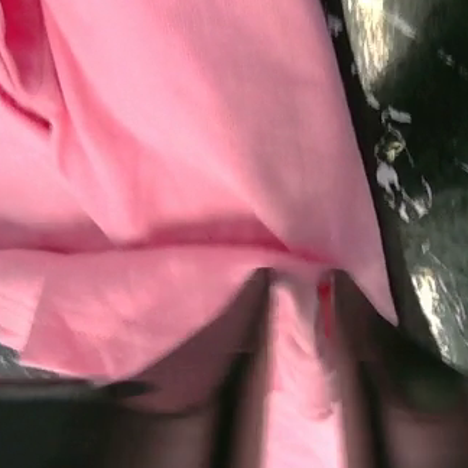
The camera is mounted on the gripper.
Laterally, the pink cloth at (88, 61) lies away from the gripper tips by 6 cm to the left.
Counting only the direction the gripper points, the pink cloth is ahead of the jaw tips by 5 cm.
